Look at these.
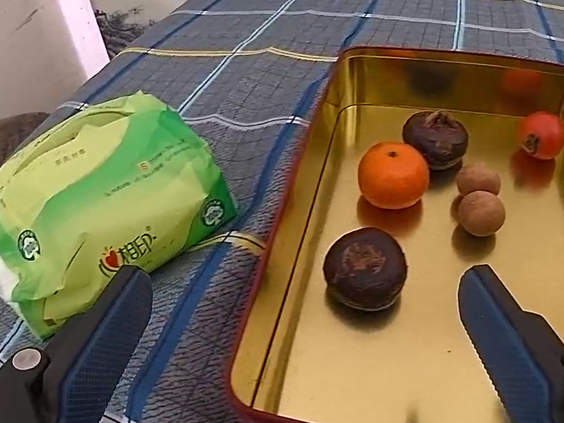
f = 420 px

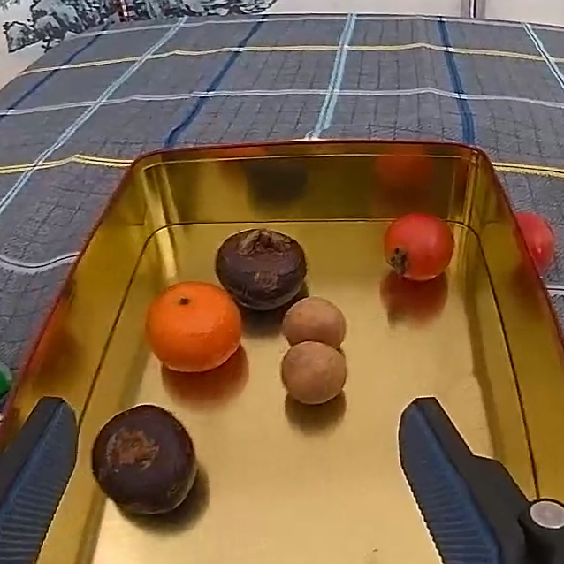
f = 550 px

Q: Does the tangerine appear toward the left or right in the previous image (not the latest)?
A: Right
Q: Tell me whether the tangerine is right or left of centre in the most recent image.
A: Left
